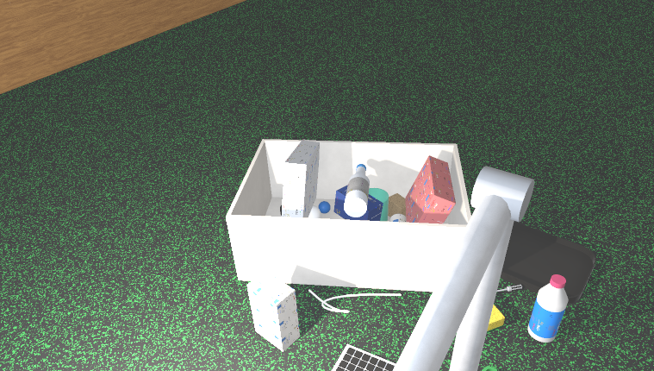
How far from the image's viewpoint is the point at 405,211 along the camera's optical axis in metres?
1.47

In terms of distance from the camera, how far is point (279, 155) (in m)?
1.54

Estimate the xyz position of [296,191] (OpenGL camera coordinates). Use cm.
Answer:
(-7.8, -1.7, -125.2)

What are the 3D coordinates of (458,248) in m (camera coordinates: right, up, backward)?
(0.158, -0.075, -0.578)

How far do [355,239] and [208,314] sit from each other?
420 mm

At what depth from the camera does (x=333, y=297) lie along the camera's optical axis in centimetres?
125.0

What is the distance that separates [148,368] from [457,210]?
87.3 centimetres

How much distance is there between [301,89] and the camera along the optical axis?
2.40 meters

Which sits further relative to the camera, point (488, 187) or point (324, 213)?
point (324, 213)

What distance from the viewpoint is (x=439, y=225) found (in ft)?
3.74

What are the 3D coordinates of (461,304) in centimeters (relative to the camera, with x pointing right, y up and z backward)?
(15.1, -13.4, -54.1)

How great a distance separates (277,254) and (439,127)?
1.06 m

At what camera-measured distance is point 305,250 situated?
4.039 feet

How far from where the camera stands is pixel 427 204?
123.9 centimetres

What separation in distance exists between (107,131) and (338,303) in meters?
1.41

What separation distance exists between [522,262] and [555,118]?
37.87 inches

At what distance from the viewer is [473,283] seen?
0.55 metres

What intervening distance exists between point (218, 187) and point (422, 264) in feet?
2.69

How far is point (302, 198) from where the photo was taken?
125.6 cm
